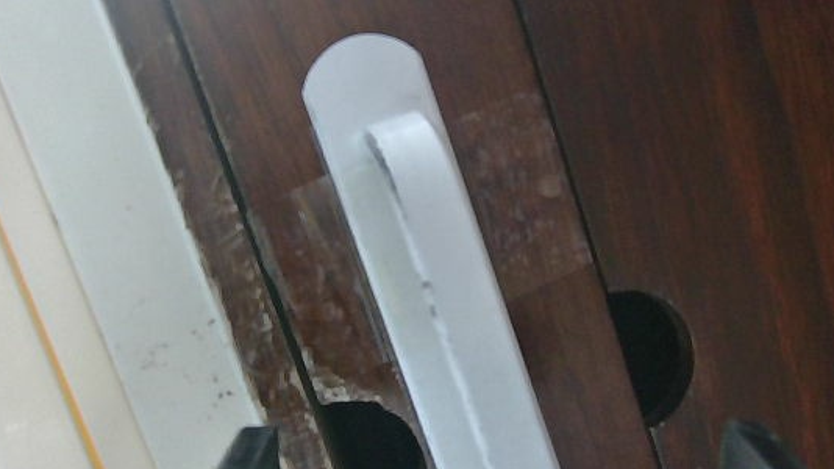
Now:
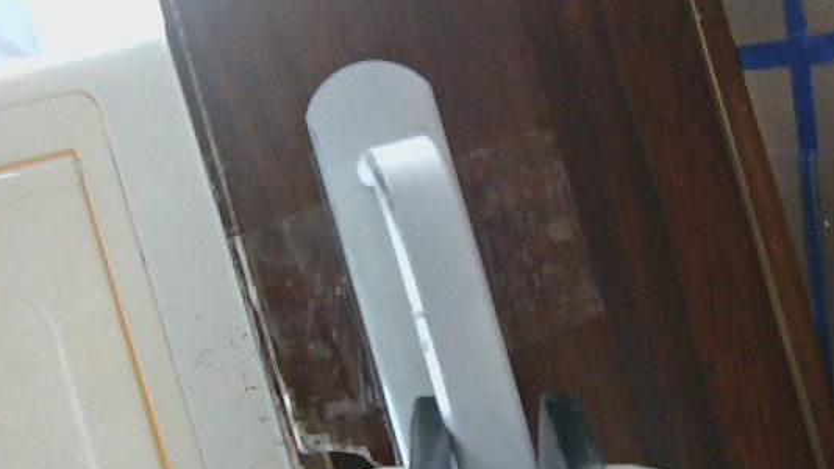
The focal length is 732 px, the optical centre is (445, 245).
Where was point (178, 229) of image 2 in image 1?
[102, 174]
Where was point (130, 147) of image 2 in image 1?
[19, 56]
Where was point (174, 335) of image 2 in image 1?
[109, 327]
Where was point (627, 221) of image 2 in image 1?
[737, 135]
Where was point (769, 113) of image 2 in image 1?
out of view
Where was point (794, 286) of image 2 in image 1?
out of view
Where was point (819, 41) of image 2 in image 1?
out of view
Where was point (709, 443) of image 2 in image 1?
out of view
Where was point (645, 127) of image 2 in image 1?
out of view
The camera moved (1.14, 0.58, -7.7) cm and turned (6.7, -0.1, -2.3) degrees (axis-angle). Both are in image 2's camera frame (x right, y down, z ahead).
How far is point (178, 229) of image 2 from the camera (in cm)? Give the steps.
In image 1: (102, 174)
Lens distortion: small
With the camera's turn undone = (102, 174) rotated by (-6.7, 0.1, 2.3) degrees = (107, 246)
Parallax in x = 107 − 178 = -71 px
Pixels from centre = 107 − 445 = -338 px
Depth = (focal length × move right − pixels from centre × move ahead) / parallax = (732 × 1.14 − (-338) × (-7.7)) / (-71) = (834.48 − 2602.6) / (-71) = -1768.12 / (-71) = 24.9 cm
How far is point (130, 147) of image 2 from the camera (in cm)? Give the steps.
In image 1: (19, 56)
Lens distortion: small
With the camera's turn undone = (19, 56) rotated by (-6.7, 0.1, 2.3) degrees = (37, 129)
Parallax in x = 37 − 130 = -93 px
Pixels from centre = 37 − 445 = -408 px
Depth = (focal length × move right − pixels from centre × move ahead) / parallax = (732 × 1.14 − (-408) × (-7.7)) / (-93) = (834.48 − 3141.6) / (-93) = -2307.12 / (-93) = 24.8 cm
